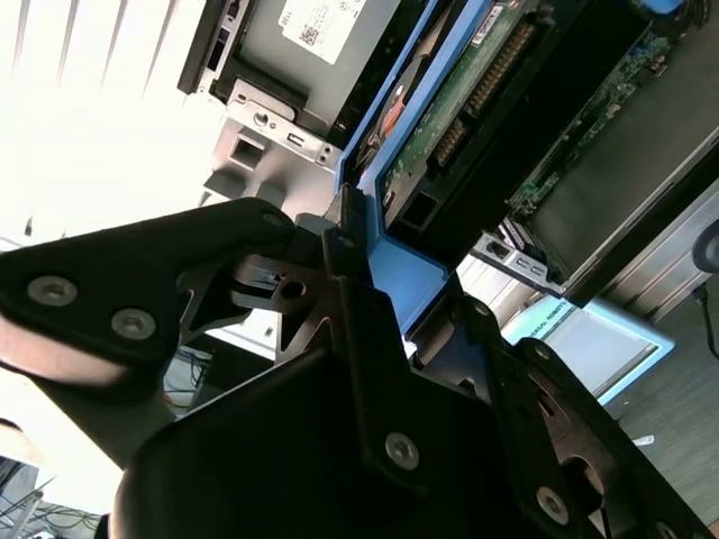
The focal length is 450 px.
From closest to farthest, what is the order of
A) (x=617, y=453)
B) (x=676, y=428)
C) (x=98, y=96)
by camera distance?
(x=617, y=453)
(x=98, y=96)
(x=676, y=428)

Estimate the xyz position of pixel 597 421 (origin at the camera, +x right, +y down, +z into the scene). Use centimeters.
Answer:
(5.6, 3.6, 10.4)

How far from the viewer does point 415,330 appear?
5.48 inches

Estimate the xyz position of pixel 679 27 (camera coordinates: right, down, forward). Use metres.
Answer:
(0.289, -0.216, 0.397)

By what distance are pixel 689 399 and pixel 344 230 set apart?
2.31 m

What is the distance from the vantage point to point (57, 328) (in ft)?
0.21

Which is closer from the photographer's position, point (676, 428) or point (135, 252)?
point (135, 252)

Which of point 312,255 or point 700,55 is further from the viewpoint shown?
point 700,55

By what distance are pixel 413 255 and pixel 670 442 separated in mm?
2486

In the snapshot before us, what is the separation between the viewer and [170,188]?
0.51 m

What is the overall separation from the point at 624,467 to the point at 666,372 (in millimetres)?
2107

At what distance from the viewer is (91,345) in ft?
0.21

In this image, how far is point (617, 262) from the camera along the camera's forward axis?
0.35 meters

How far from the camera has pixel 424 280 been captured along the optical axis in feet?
0.44

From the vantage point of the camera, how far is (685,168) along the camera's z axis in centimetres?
31.8

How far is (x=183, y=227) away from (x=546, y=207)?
0.47 metres

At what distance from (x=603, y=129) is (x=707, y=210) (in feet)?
0.61

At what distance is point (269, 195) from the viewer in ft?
1.58

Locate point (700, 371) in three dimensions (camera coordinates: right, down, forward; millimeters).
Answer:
(1382, 421, 1776)

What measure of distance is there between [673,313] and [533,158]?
0.61 metres

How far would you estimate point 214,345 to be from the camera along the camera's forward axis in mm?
1458

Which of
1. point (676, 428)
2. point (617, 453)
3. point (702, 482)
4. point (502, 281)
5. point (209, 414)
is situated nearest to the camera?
point (209, 414)

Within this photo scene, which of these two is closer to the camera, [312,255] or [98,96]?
[312,255]
